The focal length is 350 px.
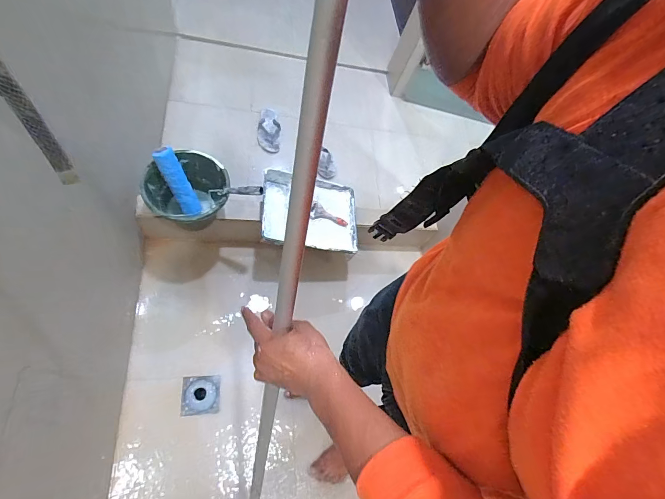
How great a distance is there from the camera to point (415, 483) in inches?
11.69

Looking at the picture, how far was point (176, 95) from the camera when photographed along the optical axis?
4.862ft

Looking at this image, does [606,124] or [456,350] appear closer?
[606,124]

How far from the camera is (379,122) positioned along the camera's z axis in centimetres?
187.1

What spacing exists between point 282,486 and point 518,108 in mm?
1196

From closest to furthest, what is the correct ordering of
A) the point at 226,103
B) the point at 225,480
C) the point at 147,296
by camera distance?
the point at 225,480
the point at 147,296
the point at 226,103

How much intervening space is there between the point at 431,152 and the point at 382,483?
1767 mm

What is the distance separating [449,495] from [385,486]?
0.054 m

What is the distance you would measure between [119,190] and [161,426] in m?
0.963

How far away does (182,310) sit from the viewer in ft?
3.926

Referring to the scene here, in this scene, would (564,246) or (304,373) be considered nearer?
(564,246)

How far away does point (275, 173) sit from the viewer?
126.9cm

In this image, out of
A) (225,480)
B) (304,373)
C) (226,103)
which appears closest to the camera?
(304,373)

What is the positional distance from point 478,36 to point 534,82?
3.62 inches

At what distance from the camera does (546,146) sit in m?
0.229

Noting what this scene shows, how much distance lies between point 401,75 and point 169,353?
1.690 m

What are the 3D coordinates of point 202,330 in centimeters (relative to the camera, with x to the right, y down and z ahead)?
(-45.0, 28.0, 120.6)

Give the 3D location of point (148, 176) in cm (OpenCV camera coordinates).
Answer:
(-55.3, -22.0, 104.5)

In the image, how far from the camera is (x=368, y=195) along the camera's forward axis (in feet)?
5.616

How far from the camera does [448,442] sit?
1.089ft

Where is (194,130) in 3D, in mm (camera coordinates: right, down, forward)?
(-618, -531, 1555)

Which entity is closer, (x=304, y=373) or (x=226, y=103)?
(x=304, y=373)

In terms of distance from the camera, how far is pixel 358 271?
149.0 centimetres
